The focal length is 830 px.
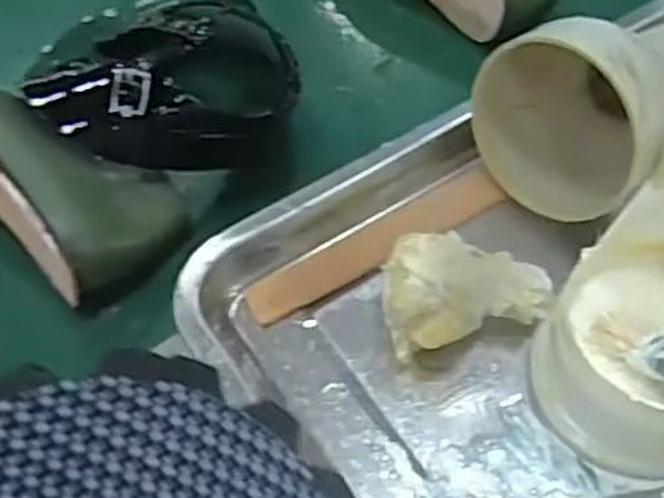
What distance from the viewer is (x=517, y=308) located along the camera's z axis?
36.8 cm

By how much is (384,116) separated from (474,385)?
220 millimetres

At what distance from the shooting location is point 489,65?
391 mm

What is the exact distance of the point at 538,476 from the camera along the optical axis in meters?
0.345

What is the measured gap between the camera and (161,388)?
0.690ft

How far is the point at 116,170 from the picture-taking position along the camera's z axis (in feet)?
1.562

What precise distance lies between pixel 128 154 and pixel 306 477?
0.307 m

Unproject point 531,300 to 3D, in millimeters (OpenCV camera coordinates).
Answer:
(91, 24, 370)

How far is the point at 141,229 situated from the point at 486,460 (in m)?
0.229

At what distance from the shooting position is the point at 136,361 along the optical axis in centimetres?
21.0

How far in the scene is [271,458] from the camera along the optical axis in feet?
0.707

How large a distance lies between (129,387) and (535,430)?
208mm

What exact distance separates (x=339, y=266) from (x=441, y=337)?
0.071m

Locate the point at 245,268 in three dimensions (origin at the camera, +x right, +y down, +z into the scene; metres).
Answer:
(-0.041, 0.010, 0.406)

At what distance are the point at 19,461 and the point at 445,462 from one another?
203mm

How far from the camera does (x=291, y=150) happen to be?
525 millimetres

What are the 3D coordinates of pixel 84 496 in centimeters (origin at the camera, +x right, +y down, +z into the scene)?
(-5.7, 5.8, 19.8)

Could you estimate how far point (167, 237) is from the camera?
47.6 cm
